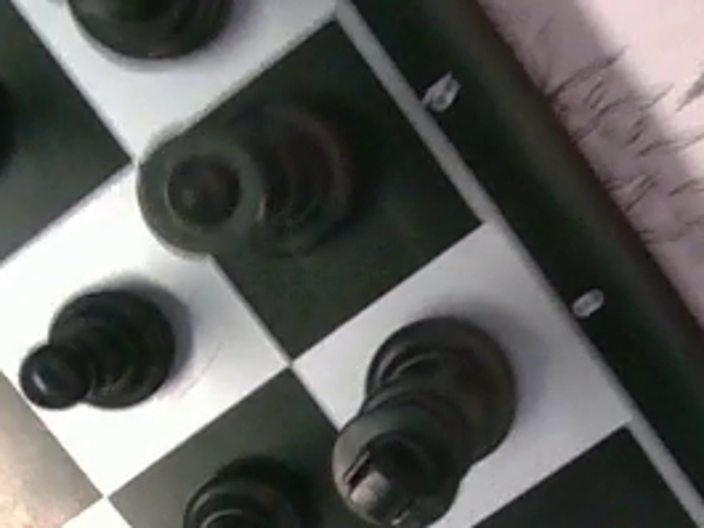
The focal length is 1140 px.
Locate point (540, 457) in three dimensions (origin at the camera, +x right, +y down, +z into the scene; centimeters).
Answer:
(2.5, 2.5, 14.7)

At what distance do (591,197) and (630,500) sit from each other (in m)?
0.040

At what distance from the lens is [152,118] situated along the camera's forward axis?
150 mm

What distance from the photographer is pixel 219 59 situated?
0.486 ft

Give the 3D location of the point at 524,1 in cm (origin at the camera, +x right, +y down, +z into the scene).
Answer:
(2.4, -3.5, 15.8)

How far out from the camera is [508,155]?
0.471 ft

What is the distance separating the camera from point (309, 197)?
0.446 feet

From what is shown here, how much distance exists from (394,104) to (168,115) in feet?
0.093

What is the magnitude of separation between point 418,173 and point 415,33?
0.67 inches

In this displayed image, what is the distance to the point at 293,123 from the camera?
14.0 cm

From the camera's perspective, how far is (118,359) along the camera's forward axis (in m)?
0.144

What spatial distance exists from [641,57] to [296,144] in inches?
2.02

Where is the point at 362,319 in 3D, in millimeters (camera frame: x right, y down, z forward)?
(2, 7, 149)

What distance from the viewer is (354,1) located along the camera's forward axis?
14.5 centimetres

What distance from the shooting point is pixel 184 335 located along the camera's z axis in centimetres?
15.3

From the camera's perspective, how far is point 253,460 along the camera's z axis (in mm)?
153

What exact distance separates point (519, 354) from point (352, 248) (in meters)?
0.025

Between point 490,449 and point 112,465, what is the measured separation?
0.052 metres
